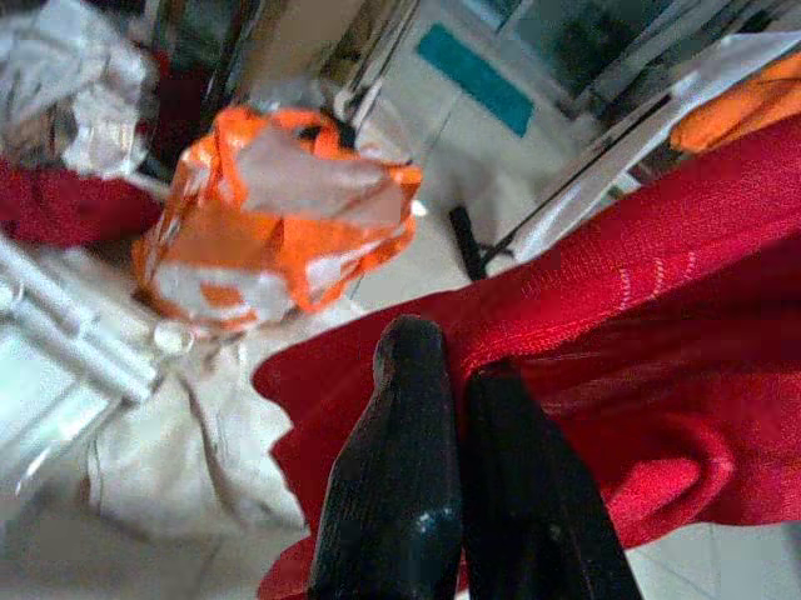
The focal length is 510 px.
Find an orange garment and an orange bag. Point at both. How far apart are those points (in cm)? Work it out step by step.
Orange garment: at (764, 100), depth ≈ 118.2 cm
Orange bag: at (277, 218), depth ≈ 62.0 cm
Gap across the image ≈ 107.2 cm
Depth gap = 118.2 - 62.0 = 56.2 cm
Total distance = √(gap across the image² + depth gap²) = √(107.2² + 56.2²) = 121.0 cm
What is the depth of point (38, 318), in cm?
65.9
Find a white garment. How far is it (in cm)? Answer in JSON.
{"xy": [182, 465], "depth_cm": 69.8}
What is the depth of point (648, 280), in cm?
8.9
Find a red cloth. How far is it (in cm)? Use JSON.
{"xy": [56, 206], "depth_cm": 72.3}
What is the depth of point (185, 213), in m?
0.60
